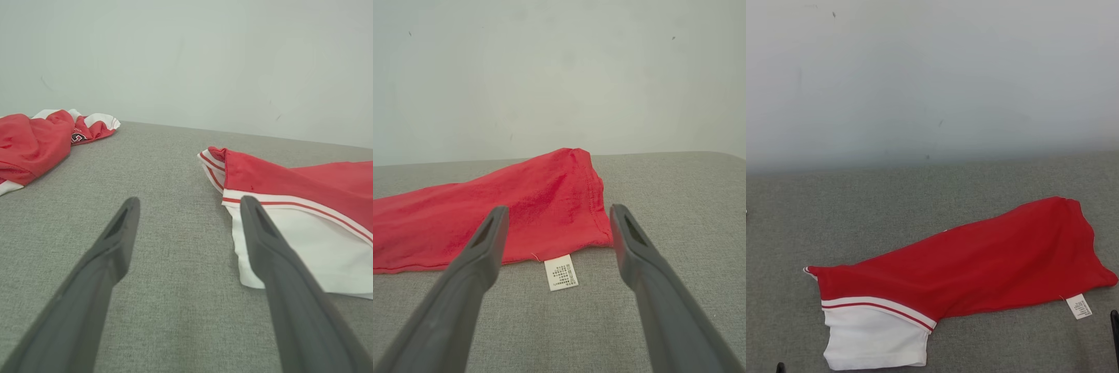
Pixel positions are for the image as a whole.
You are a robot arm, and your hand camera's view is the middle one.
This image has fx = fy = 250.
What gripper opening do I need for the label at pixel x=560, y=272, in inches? 1.0
